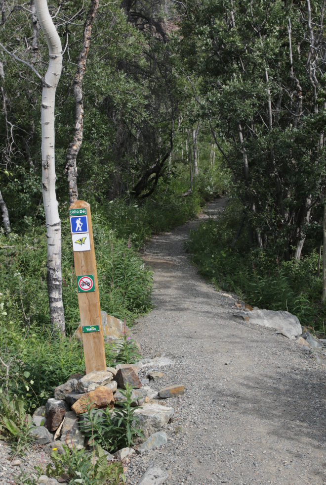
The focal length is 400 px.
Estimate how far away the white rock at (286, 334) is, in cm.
677.0
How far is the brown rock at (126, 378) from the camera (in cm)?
445.7
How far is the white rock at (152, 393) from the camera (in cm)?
467.2
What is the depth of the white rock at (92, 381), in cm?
425.8
